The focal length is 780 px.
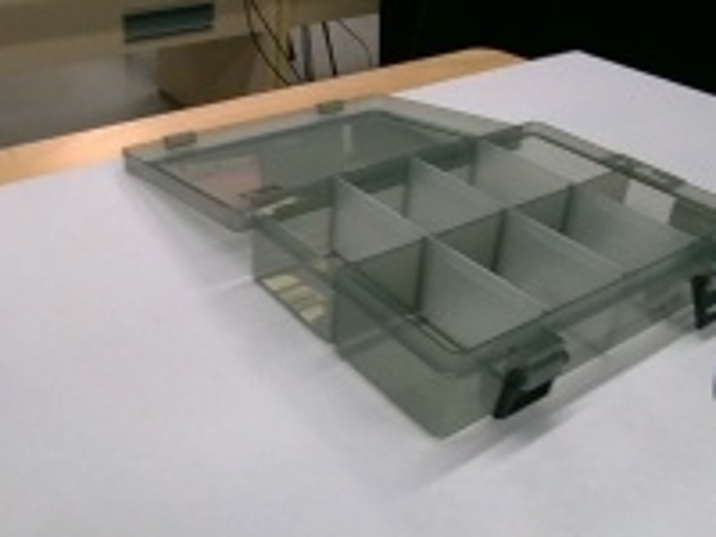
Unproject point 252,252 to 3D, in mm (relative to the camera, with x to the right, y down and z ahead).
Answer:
(-53, -8, 381)

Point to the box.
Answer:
(485,270)

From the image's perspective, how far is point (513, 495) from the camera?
269 millimetres

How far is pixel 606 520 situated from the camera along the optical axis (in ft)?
0.866

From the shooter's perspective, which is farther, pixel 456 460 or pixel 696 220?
pixel 696 220

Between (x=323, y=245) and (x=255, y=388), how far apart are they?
102 millimetres

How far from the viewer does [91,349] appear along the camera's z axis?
30.9 centimetres

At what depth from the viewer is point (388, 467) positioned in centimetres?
27.3

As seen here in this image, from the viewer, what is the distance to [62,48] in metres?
1.384

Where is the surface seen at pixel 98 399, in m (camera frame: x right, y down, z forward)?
(-0.097, 0.049, 0.284)

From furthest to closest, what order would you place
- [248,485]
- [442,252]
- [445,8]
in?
[445,8] → [442,252] → [248,485]

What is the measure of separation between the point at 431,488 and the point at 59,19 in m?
1.336

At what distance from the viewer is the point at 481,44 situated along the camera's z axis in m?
1.482

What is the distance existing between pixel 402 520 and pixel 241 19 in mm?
1508

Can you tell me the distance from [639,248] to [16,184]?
32.1 cm

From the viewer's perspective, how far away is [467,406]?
0.279 meters

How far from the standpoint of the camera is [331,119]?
0.512 metres

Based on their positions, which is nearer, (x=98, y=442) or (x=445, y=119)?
(x=98, y=442)
